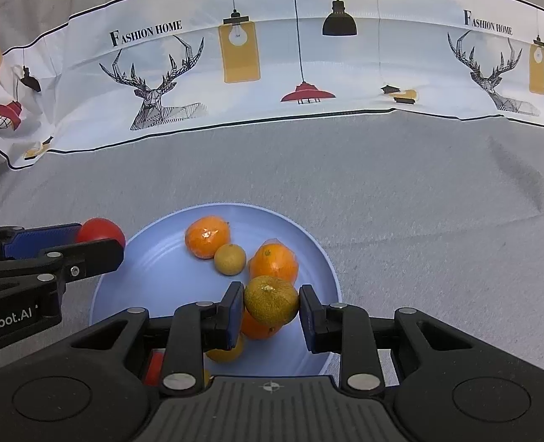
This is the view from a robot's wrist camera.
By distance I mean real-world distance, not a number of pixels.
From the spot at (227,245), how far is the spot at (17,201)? 13.8 in
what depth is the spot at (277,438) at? 1.7 in
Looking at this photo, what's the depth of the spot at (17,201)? 13.6 in
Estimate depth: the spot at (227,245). 10.2 in
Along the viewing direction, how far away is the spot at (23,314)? 3.2 in
